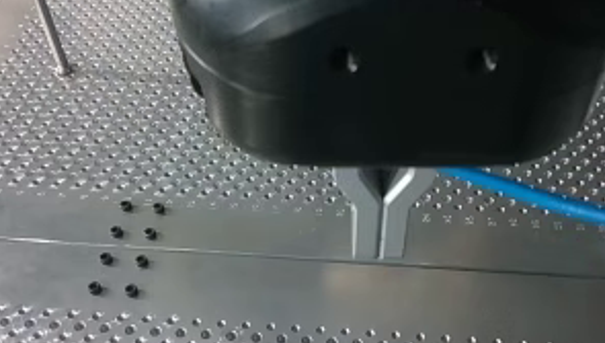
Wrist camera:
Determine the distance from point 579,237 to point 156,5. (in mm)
579 mm.
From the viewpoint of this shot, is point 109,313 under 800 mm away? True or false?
True.
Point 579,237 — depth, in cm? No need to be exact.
55 cm.
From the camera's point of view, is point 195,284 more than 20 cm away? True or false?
True.
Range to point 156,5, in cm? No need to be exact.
82 cm.
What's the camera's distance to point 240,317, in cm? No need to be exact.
50 cm.
